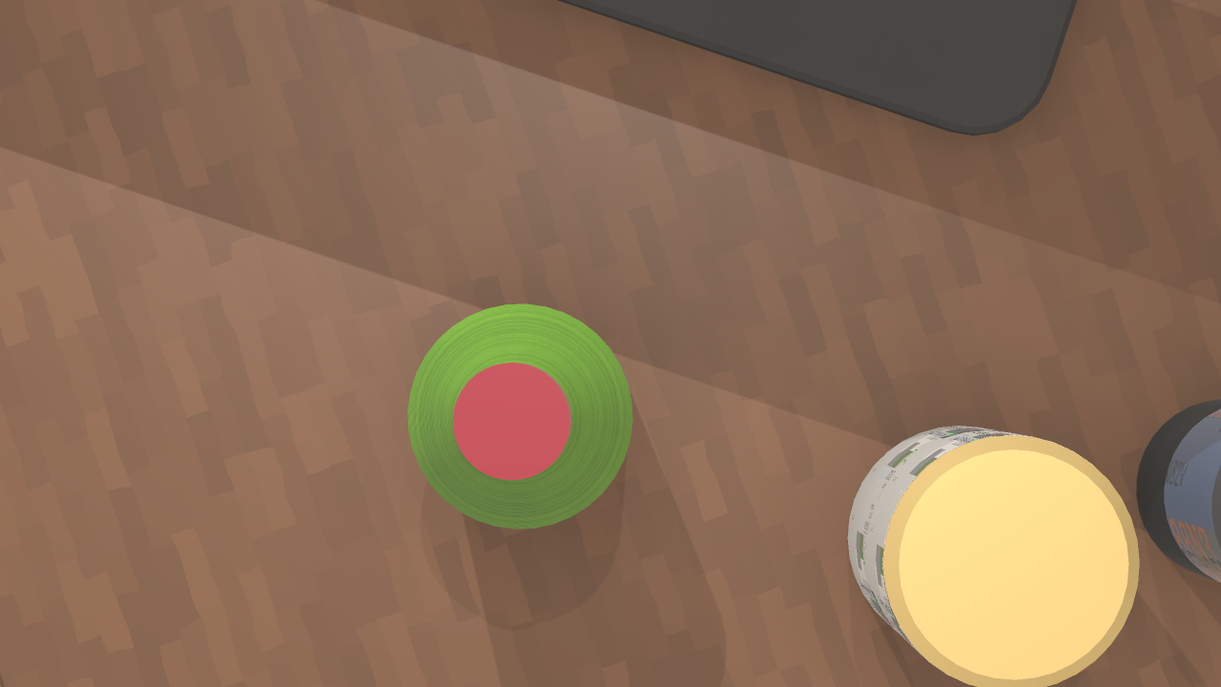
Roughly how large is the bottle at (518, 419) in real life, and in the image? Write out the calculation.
Physical size ≈ 6.2 cm
Edge pixels: (470, 516), (570, 316)
Apparent size = sqrt((570 - 470)^2 + (516 - 316)^2) = 224 px
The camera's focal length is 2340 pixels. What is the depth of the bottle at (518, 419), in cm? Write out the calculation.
Depth = focal length * physical size / apparent size = 2340 * 6.2 / 224 = 64.8 cm
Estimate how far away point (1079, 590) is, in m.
0.672
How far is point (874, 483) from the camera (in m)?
0.749
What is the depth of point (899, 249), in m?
0.783
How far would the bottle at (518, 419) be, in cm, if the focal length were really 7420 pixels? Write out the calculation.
Depth = focal length * physical size / apparent size = 7420 * 6.2 / 224 = 205.4 cm
